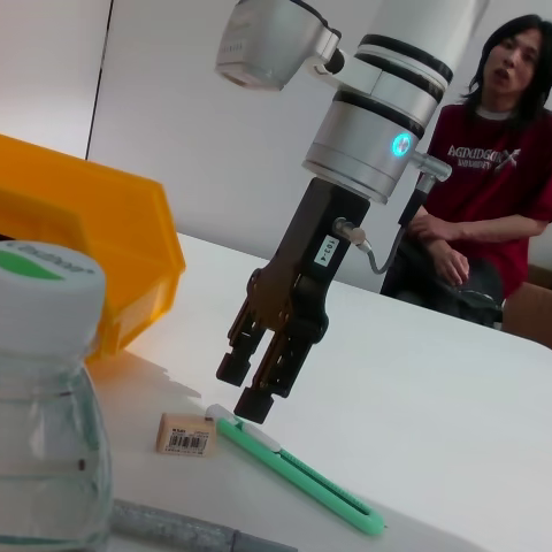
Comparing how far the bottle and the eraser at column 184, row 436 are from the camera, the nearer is the bottle.
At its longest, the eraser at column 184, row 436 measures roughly 3.6 centimetres.
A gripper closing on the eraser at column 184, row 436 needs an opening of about 2.4 centimetres.
